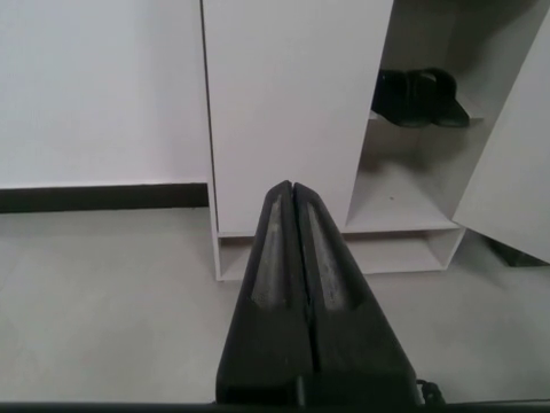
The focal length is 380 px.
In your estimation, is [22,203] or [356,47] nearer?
[356,47]

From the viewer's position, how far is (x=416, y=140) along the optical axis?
1118mm

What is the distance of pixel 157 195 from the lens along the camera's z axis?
109.4cm

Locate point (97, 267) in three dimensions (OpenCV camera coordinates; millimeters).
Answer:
(-453, 157, 926)

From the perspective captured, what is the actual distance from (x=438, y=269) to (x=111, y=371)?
32.04 inches

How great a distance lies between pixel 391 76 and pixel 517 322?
654 millimetres

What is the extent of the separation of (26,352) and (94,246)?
0.319 metres

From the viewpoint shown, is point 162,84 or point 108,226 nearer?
point 162,84

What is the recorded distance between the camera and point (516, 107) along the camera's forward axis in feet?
2.271

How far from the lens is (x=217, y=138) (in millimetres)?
628

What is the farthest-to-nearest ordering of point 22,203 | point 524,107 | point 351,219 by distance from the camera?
1. point 22,203
2. point 351,219
3. point 524,107

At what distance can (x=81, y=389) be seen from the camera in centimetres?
68.7

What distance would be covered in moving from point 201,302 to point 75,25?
2.224ft

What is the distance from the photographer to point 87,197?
1.065m

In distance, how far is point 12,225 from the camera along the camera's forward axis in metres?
1.029

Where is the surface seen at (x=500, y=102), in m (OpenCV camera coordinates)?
(0.435, -0.201, 0.724)

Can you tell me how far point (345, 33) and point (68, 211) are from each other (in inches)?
36.92

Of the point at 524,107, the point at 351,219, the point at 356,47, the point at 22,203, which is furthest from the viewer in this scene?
the point at 22,203

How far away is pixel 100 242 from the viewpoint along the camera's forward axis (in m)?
0.998

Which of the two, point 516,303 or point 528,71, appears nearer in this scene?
point 528,71

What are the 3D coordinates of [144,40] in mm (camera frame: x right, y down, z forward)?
(-295, -376, 827)

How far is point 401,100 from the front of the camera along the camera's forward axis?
772 mm

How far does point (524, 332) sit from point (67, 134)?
1228 mm
